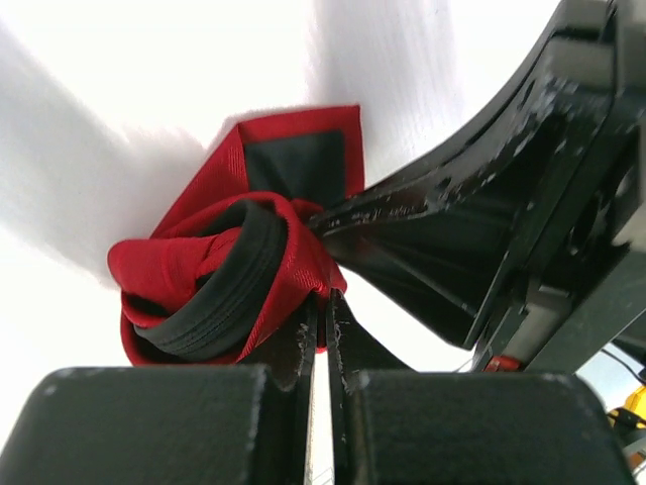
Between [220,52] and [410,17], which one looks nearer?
[220,52]

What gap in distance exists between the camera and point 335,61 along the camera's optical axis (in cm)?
14.5

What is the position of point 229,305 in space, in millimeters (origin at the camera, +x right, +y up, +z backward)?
(-27, -18, -114)

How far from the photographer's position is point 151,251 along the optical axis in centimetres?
12.9

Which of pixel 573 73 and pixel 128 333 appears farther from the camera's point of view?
pixel 128 333

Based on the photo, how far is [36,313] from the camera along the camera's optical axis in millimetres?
145

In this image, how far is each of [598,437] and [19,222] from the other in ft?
0.505

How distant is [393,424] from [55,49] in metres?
0.129

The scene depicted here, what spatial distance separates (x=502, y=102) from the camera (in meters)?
0.109

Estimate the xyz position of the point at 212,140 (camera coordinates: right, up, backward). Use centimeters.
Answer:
(-3.9, 3.6, -14.0)

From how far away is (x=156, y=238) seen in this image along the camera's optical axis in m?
0.135

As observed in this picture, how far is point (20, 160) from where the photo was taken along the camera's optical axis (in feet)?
0.386

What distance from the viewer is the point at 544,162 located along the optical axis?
0.089 m

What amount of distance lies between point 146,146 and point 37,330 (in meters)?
0.083

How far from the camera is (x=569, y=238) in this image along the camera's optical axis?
0.313ft

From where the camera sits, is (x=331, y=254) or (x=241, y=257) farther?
(x=331, y=254)
